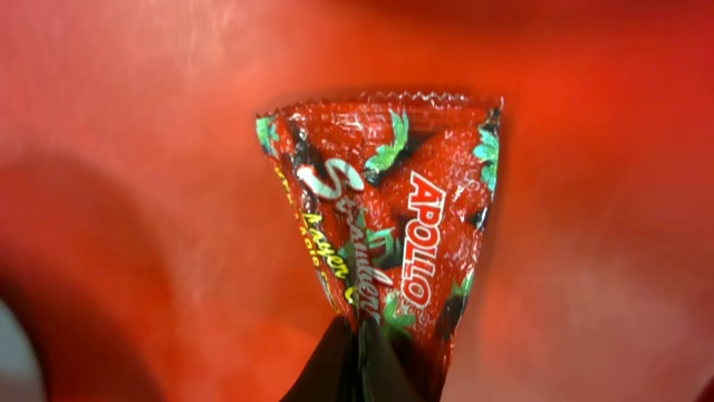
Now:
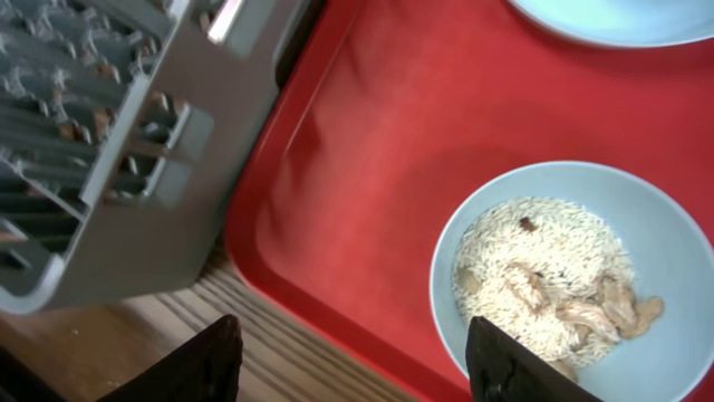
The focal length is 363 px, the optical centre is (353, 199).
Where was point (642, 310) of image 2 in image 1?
out of view
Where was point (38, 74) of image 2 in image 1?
out of view
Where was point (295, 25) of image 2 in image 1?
out of view
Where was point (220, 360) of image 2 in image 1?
on the gripper
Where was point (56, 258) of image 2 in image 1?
out of view
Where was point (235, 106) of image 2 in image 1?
out of view
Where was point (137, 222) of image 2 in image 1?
out of view
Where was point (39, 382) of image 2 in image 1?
out of view
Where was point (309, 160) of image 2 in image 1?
out of view
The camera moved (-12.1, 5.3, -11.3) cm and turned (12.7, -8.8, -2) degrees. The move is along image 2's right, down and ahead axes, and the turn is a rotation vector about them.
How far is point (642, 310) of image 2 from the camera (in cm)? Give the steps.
Same point in image 1: out of view, so can't triangulate
Depth ≈ 18.9 cm
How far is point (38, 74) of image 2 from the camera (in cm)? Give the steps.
Same point in image 1: out of view, so can't triangulate
Depth ≈ 29.5 cm
